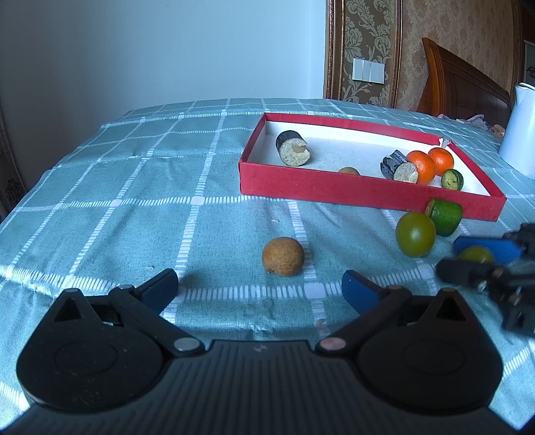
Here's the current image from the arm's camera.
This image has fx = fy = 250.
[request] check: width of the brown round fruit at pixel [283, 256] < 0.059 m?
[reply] Yes
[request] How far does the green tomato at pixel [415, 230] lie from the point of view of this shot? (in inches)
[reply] 6.3 in
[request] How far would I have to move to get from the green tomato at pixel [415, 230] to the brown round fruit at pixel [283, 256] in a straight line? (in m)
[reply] 0.102 m
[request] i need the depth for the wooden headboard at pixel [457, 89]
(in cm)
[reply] 96.1 cm
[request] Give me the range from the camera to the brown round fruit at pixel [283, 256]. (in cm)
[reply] 15.1 cm
